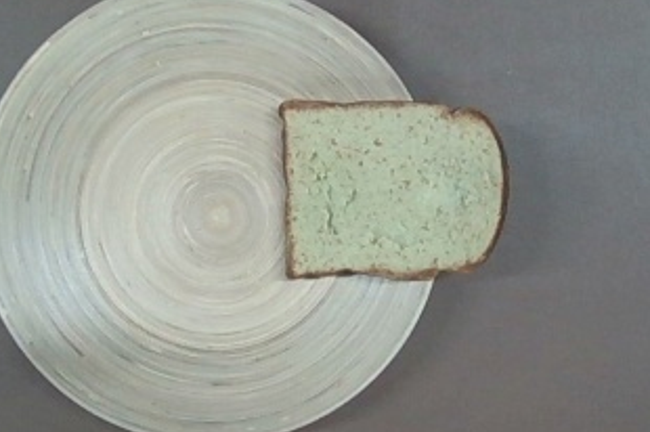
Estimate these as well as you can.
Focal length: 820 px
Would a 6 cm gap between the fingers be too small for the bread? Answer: yes
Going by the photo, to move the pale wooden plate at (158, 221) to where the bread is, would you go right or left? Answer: right
